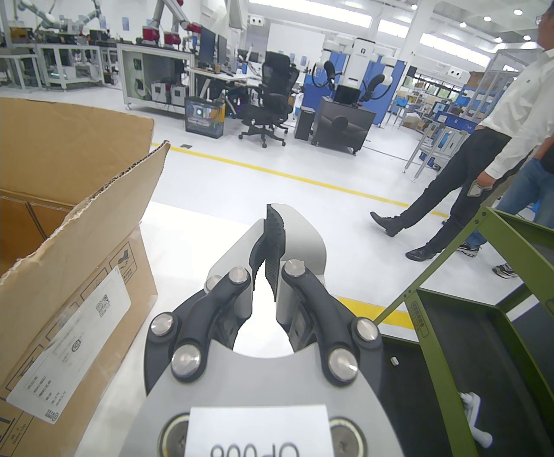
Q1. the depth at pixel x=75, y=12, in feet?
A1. It's about 11.1 feet away.

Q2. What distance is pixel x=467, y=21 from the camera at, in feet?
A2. Its depth is about 13.5 feet.

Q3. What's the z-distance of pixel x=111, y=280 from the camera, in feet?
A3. Roughly 0.7 feet.

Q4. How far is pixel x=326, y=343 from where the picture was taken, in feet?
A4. 0.2 feet from the camera.

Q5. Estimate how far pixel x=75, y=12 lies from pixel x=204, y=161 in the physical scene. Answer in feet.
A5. Close to 15.1 feet.

